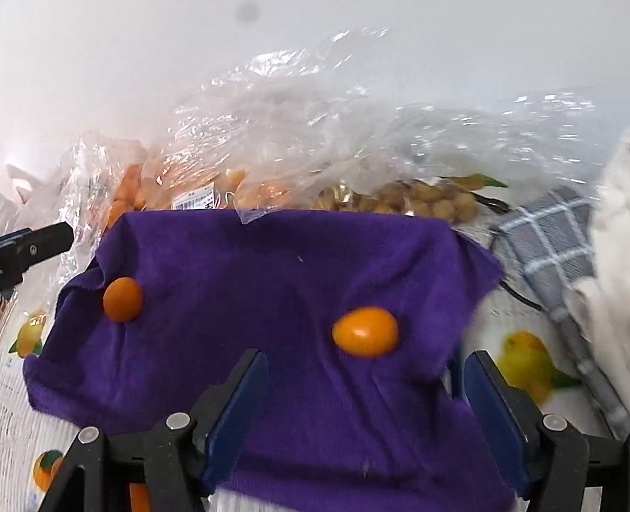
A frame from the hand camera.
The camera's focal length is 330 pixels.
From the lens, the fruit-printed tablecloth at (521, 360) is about 20 cm away.
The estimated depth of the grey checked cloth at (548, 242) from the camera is 22 cm.
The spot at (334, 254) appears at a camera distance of 27 cm.
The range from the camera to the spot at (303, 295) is 26 cm.
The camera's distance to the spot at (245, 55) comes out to 29 cm.
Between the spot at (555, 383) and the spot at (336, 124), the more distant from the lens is the spot at (336, 124).
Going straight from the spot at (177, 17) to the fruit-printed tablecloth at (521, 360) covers 45 cm.
